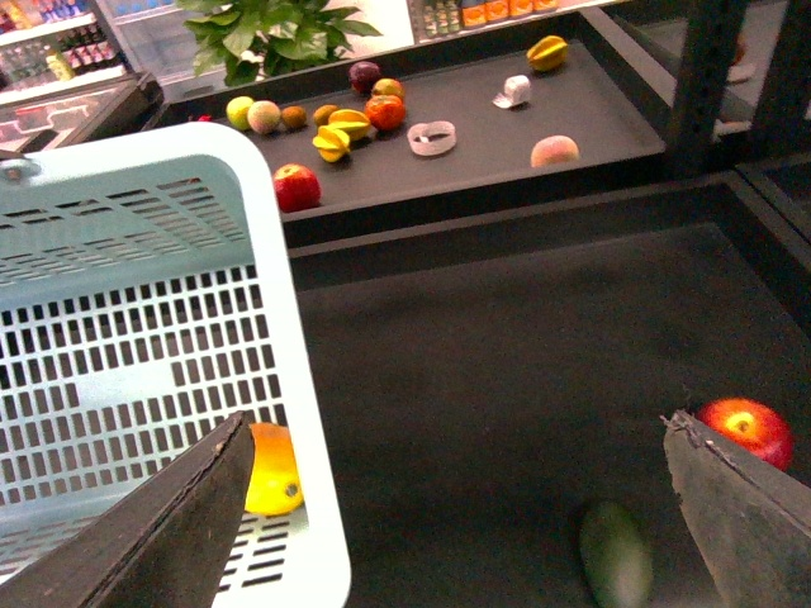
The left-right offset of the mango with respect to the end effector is four inches to the left.
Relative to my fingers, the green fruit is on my right.
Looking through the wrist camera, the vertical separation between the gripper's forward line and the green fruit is thirteen inches down.
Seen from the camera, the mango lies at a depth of fourteen inches.
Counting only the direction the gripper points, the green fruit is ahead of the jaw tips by eight inches.
